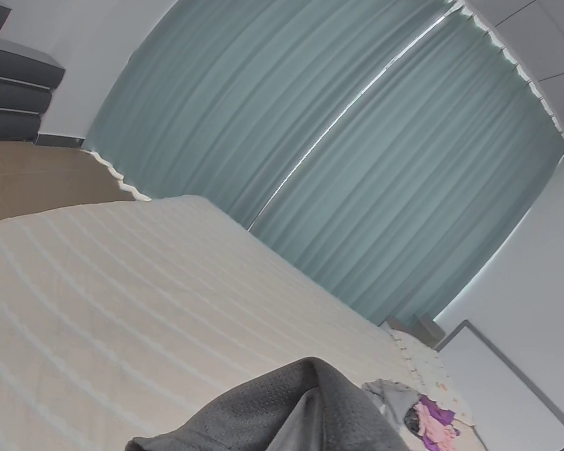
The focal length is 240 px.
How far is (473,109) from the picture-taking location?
1456 mm

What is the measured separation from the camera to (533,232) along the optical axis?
128.7 centimetres

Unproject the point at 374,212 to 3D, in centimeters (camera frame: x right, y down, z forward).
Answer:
(65.4, -10.8, 167.5)

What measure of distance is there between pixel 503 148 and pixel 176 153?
2.54 m

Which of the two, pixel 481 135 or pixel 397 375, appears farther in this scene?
pixel 481 135

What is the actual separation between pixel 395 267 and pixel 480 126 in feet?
4.39

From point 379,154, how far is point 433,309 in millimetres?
1368

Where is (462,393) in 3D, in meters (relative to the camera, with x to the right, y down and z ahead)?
(1.079, 1.017, 0.993)

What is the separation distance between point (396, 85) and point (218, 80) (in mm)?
1251

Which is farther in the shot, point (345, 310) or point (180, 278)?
point (345, 310)

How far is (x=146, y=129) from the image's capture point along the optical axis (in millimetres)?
1789

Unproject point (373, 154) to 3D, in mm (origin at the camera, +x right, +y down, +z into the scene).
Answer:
(616, -511, 1617)

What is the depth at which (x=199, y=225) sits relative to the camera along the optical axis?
1103 millimetres

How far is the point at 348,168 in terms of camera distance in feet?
5.42

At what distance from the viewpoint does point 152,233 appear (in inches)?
30.91

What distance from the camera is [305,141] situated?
166.3 cm

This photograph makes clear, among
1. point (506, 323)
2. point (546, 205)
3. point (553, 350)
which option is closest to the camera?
point (553, 350)

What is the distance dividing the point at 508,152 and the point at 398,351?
1.84 metres

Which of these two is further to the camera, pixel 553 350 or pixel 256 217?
pixel 256 217

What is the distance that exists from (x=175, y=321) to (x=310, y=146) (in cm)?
143.5

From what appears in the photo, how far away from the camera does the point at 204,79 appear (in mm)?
1682

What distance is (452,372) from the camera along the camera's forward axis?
45.98 inches

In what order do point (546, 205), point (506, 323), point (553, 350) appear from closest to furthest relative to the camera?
point (553, 350) → point (506, 323) → point (546, 205)
